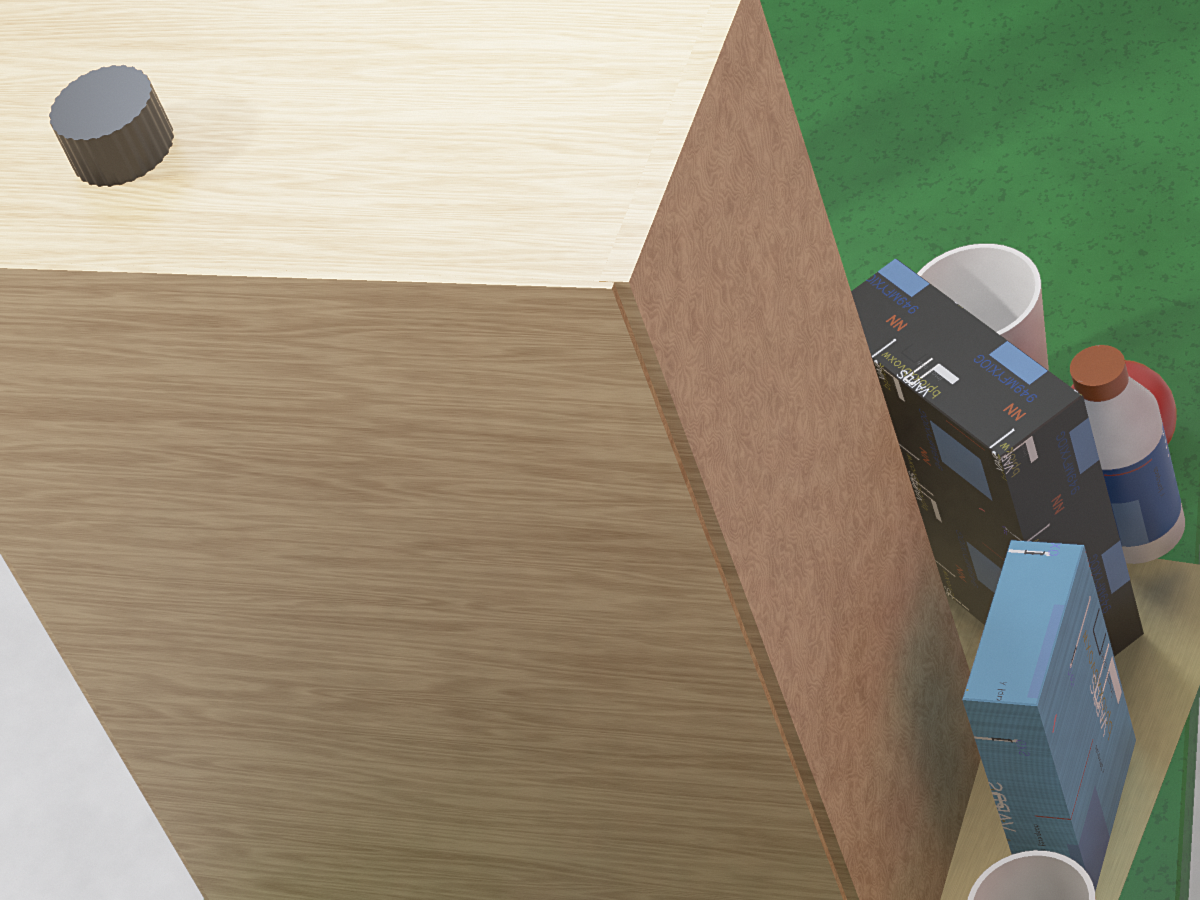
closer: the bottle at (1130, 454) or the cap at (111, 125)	The cap.
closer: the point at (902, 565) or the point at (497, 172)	The point at (497, 172).
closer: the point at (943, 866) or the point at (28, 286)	The point at (28, 286).
